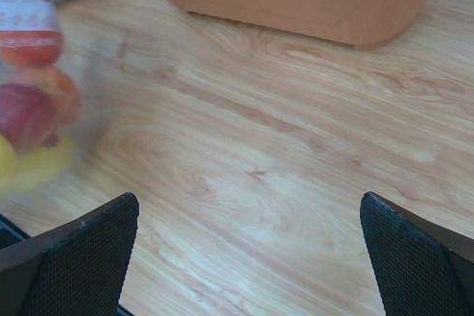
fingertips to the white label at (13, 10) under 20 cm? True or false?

false

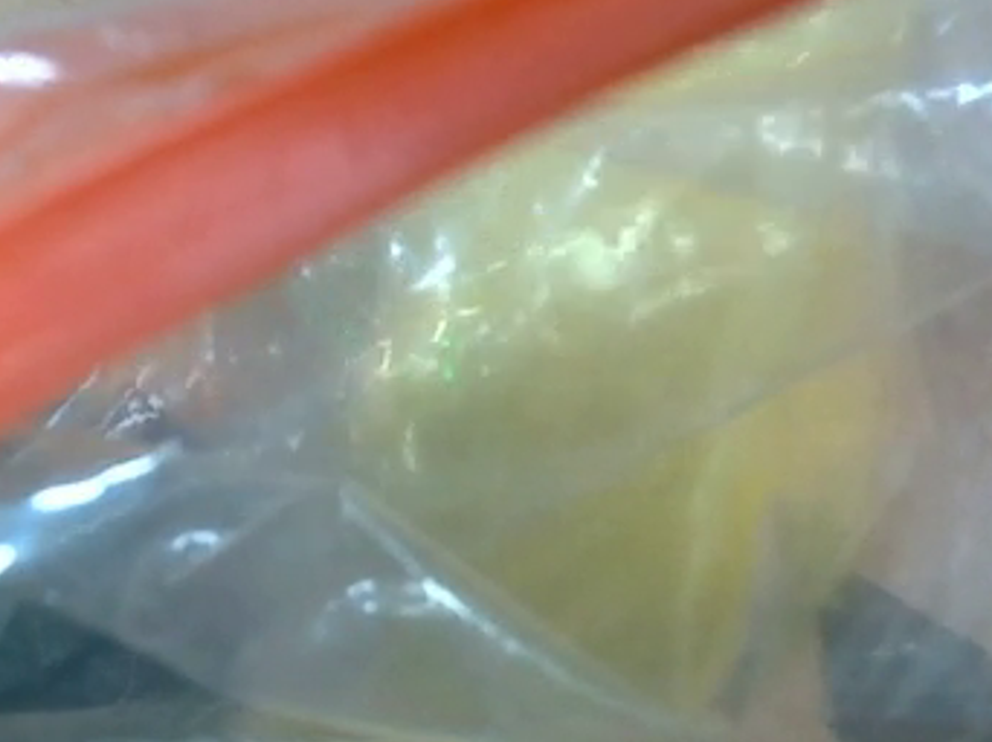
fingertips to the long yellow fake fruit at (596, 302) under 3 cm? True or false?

false

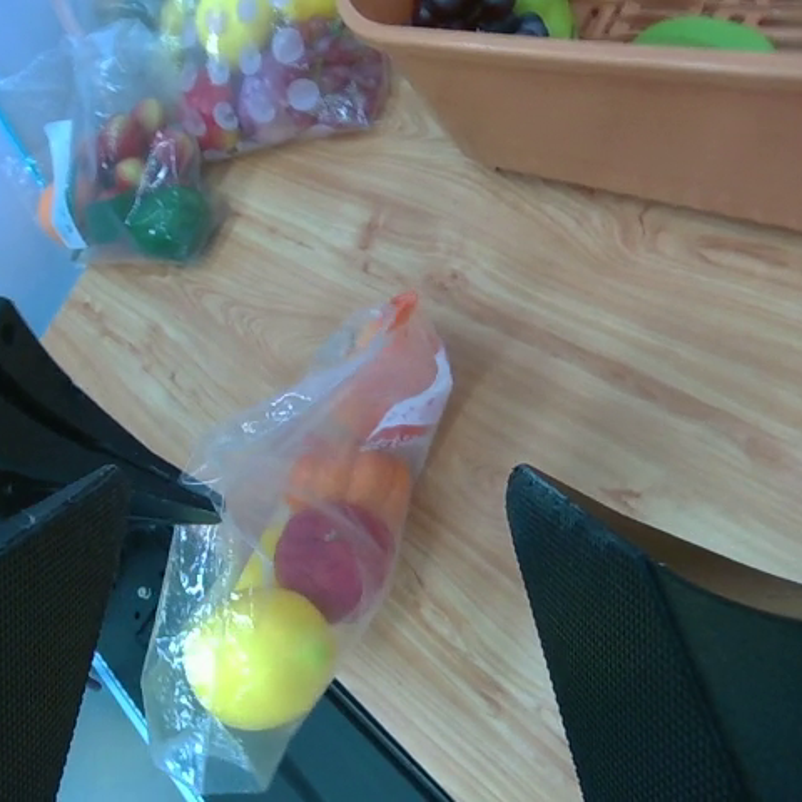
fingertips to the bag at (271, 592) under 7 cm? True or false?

false

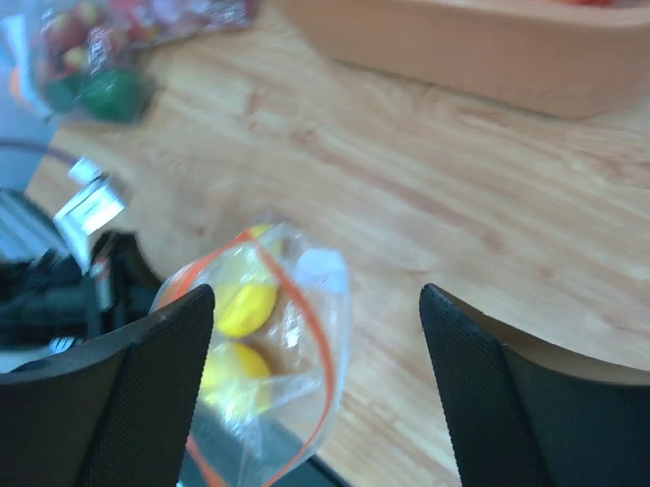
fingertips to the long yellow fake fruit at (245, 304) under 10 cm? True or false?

false

